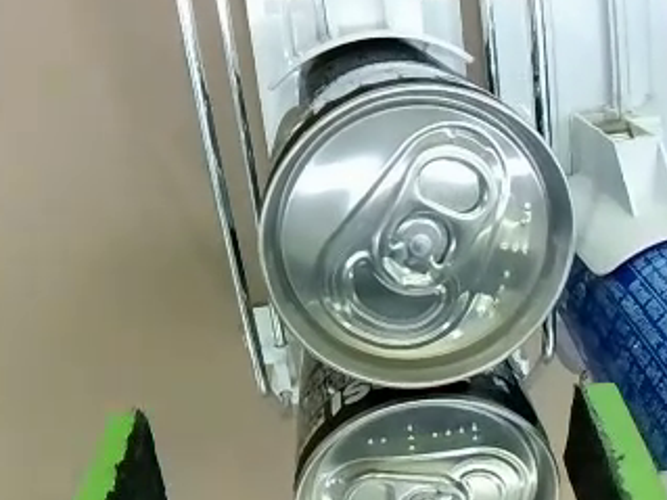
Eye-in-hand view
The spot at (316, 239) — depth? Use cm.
It's 12.1 cm away.

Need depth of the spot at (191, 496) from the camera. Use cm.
The spot at (191, 496) sits about 29.8 cm away.

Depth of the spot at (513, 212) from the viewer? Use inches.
Roughly 4.7 in.

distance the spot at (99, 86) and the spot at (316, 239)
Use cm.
Just about 14.6 cm.

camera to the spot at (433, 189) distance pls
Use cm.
Approximately 11.8 cm.

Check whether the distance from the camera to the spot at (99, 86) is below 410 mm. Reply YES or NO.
YES

